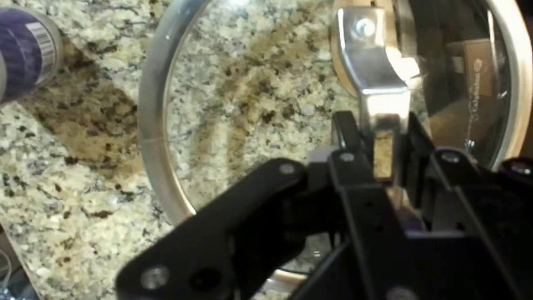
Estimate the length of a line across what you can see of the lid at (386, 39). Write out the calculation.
True size ≈ 16.5 cm
Edges: (141, 82), (521, 17)
Size in pixels = √((521 - 141)² + (82 - 17)²) = 386 px
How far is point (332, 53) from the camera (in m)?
0.265
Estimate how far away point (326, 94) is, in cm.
27.1
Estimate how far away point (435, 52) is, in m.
0.267
